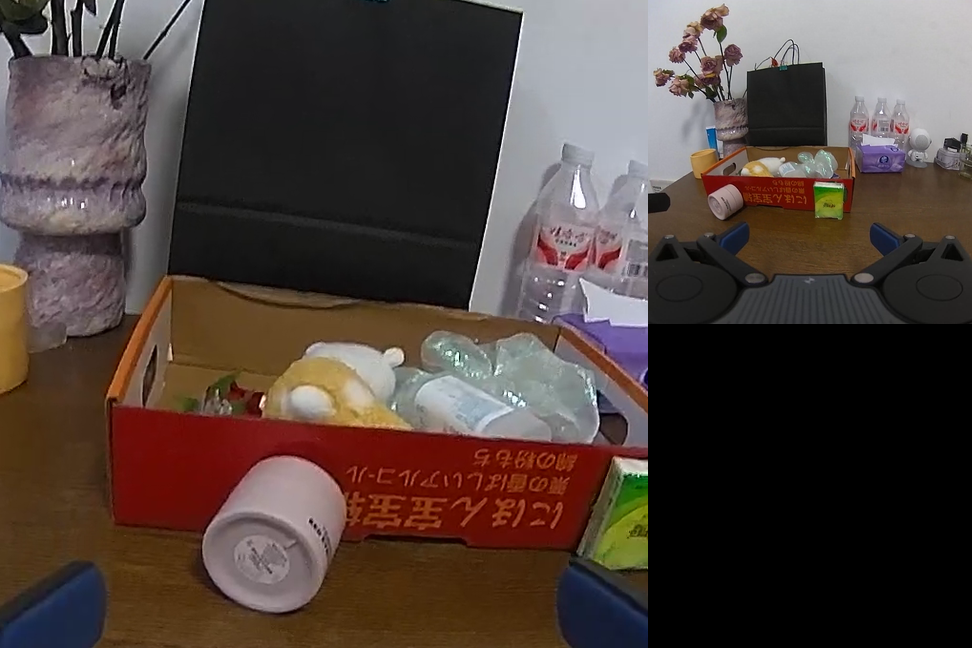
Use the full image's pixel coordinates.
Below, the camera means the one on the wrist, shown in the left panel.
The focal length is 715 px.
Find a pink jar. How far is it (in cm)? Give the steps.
Position in the image: (274, 548)
Edges: (240, 604), (311, 462)
Span in the image = sqrt((311 - 240)^2 + (604 - 462)^2) = 159 px
Actual span ≈ 7.3 cm
Depth = focal length * actual span / span in the image = 715 * 7.3 / 159 = 32.8 cm
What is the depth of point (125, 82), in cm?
52.0
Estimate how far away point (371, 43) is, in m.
0.516
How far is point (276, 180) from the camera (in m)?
0.551
